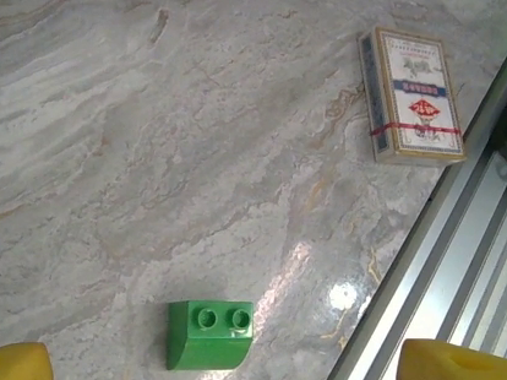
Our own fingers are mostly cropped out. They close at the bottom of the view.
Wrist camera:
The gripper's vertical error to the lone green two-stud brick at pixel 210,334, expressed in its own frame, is 8 cm down.
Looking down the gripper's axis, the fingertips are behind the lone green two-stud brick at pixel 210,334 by 9 cm.
